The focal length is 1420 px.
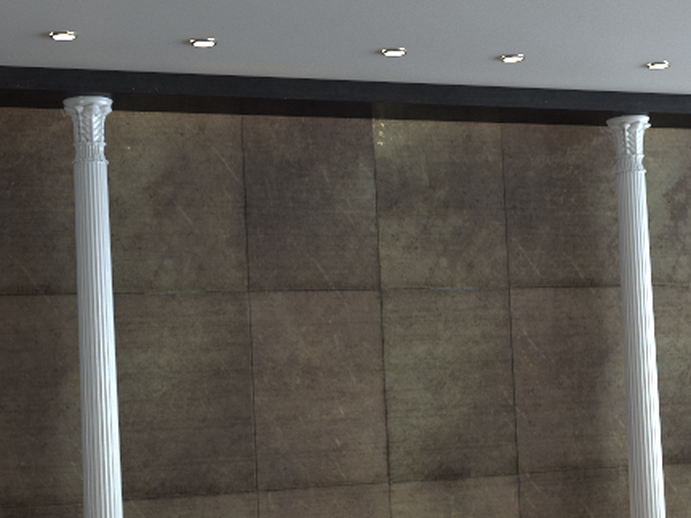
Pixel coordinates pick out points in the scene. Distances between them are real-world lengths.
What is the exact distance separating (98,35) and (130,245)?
51.6 inches

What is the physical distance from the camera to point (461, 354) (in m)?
7.53

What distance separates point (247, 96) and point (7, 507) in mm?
2248

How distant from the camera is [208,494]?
22.8 ft

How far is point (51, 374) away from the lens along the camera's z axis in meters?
6.73

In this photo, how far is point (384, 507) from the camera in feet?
23.9

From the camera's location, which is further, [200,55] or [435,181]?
[435,181]

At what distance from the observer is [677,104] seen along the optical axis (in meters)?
7.68

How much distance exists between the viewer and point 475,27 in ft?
20.1

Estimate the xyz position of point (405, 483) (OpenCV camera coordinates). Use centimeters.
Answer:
(31, 117, 733)

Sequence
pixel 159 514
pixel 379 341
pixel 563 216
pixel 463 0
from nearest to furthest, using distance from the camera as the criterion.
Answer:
1. pixel 463 0
2. pixel 159 514
3. pixel 379 341
4. pixel 563 216

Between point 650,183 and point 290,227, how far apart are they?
2178mm

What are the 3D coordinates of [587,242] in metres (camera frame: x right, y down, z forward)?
(1.34, -0.09, 7.89)

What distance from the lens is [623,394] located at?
7870 millimetres

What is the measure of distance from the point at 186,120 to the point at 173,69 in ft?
1.80

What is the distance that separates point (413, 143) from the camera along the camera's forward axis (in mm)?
7561

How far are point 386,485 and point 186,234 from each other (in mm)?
1654

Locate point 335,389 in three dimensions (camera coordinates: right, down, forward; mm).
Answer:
(-53, 670, 7246)

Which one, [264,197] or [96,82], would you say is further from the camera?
[264,197]

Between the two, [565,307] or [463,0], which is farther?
[565,307]

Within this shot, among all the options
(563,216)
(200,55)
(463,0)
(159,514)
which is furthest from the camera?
(563,216)

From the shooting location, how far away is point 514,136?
779cm

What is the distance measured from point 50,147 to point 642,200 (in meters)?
3.14
